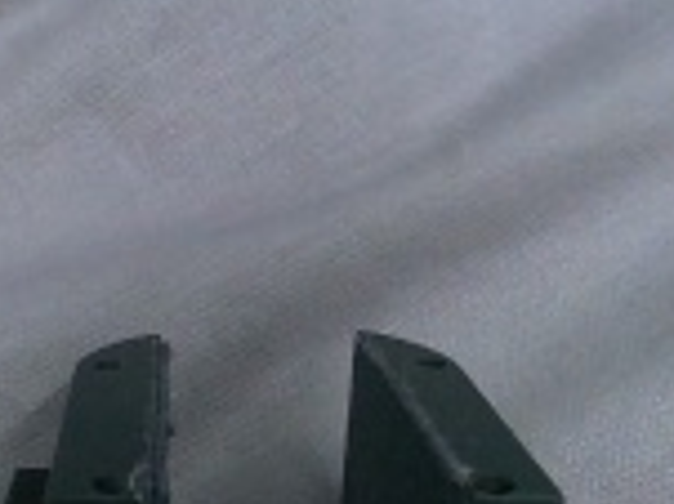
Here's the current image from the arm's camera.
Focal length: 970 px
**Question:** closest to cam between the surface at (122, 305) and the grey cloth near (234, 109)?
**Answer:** the surface at (122, 305)

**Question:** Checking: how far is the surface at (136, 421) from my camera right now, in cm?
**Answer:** 8.0 cm

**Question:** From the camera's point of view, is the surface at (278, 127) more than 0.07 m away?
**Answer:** yep

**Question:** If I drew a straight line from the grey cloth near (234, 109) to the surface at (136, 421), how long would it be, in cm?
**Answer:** 6.9 cm

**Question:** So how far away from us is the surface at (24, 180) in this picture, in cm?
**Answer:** 13.1 cm

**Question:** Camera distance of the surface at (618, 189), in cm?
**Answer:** 13.9 cm

